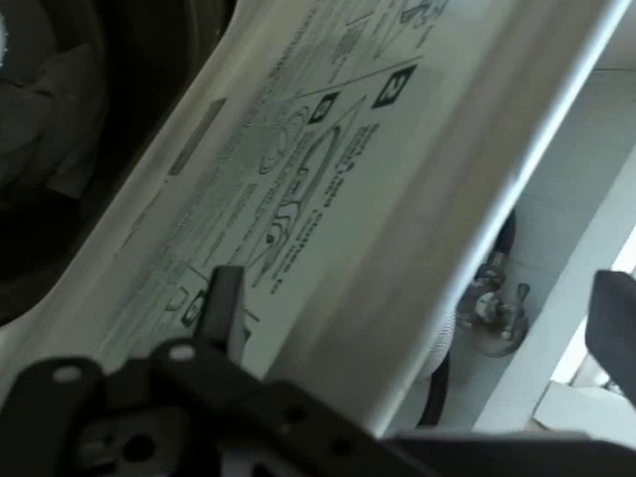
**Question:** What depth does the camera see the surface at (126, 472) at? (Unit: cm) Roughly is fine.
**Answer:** 11

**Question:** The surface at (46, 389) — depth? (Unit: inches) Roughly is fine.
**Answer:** 4

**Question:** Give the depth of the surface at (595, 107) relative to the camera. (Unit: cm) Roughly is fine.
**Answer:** 76

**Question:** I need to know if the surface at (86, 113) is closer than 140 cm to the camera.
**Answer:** Yes

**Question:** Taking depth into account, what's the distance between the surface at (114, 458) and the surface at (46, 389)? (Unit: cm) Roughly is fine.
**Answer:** 2

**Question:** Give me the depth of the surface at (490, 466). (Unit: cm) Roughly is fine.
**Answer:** 9

